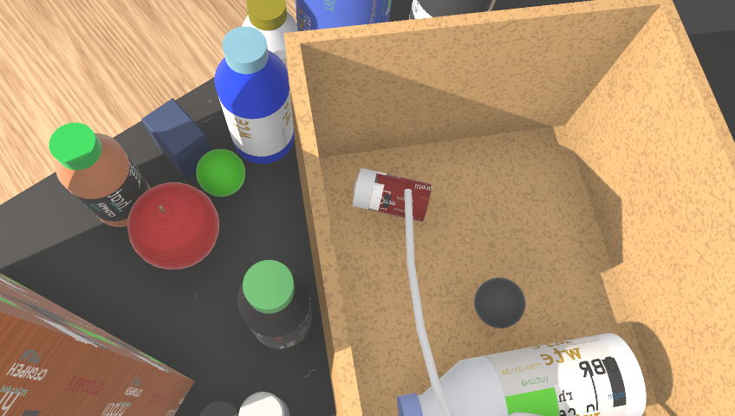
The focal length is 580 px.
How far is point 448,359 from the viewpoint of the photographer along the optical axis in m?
0.46

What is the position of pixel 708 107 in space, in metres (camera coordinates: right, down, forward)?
(0.212, -0.062, 0.364)

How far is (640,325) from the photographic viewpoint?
0.47m

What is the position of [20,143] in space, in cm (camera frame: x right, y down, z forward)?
(-75.8, -14.1, 127.5)

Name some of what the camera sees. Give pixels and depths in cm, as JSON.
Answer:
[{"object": "bottle", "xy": [255, 96], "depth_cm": 42.1}, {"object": "battery", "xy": [390, 194], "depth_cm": 47.5}, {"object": "ball", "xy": [499, 302], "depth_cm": 44.2}]

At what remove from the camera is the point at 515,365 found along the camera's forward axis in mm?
409

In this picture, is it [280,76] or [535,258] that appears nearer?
[280,76]

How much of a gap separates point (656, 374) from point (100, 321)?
43.8 cm

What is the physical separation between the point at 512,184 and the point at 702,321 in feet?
0.61

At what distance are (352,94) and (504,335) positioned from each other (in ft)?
0.75

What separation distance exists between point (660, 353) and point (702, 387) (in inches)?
1.78

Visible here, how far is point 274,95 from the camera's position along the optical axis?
42.8 cm

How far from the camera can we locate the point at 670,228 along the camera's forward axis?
0.41 meters

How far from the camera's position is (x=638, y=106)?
16.98 inches

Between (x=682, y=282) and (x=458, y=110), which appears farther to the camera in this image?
(x=458, y=110)

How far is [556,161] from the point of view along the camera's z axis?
1.745 ft

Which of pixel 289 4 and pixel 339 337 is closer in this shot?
pixel 339 337

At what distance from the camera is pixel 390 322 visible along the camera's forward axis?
1.542 ft
